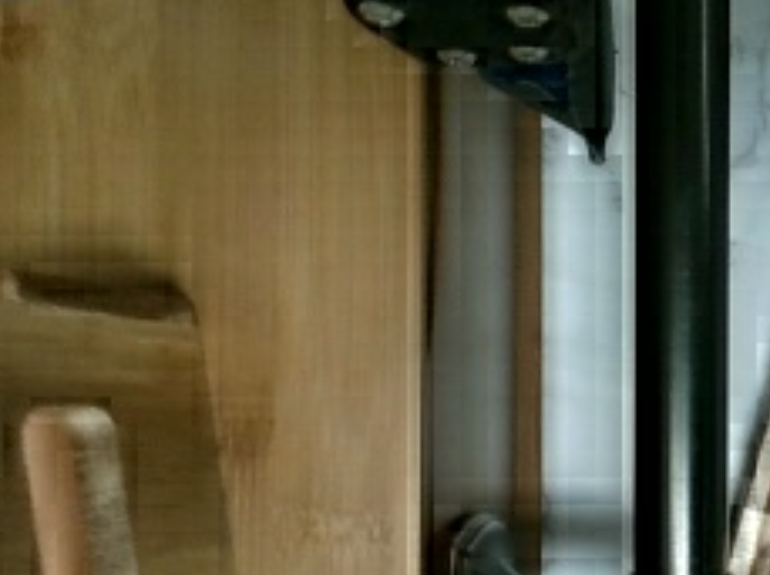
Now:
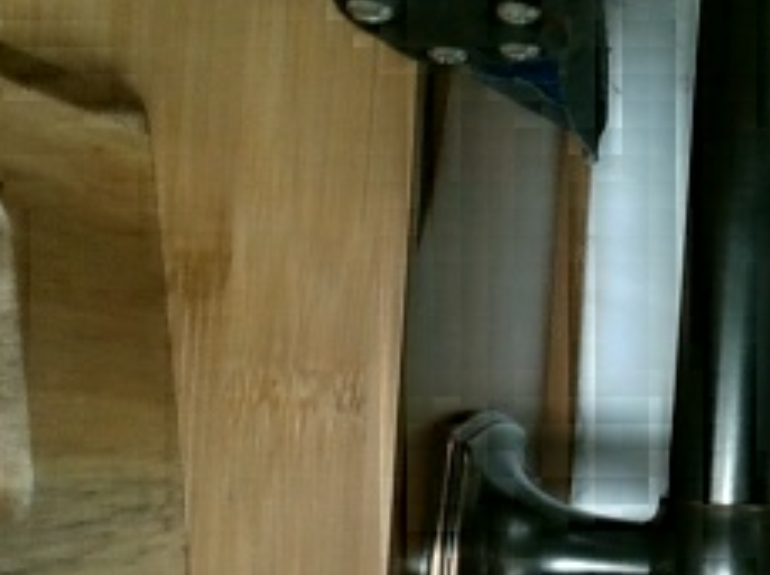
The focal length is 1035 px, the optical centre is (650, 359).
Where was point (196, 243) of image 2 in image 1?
[242, 412]
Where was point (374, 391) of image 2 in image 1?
[399, 525]
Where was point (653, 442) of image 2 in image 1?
[611, 516]
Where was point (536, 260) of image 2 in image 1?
[502, 372]
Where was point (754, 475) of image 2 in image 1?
[704, 556]
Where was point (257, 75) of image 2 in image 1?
[287, 275]
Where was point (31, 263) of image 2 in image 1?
[129, 455]
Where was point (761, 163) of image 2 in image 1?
[694, 300]
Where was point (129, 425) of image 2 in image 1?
[202, 570]
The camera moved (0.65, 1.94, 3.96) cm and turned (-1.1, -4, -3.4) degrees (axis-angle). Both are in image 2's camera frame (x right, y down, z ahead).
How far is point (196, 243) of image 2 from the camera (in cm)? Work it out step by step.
In image 1: (242, 412)
Lens distortion: small
Without the rotation = (242, 412) rotated by (1.1, 4, 3.4) degrees = (322, 369)
Parallax in x = 322 - 196 = 126 px
Pixels from centre = 322 - 650 = -328 px
Depth = (focal length * move right - pixels from centre * move ahead) / parallax = (1035 * 0.65 - (-328) * 3.96) / 126 = (672.75 - (-1298.88)) / 126 = 1971.63 / 126 = 15.6 cm
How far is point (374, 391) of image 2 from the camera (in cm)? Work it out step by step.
In image 1: (399, 525)
Lens distortion: small
Without the rotation = (399, 525) rotated by (1.1, 4, 3.4) degrees = (466, 490)
Parallax in y = 490 - 391 = 99 px
Pixels from centre = 490 - 359 = 131 px
Depth = (focal length * move down - pixels from centre * move ahead) / parallax = (1035 * 1.94 - 131 * 3.96) / 99 = (2007.9 - 518.76) / 99 = 1489.14 / 99 = 15.0 cm
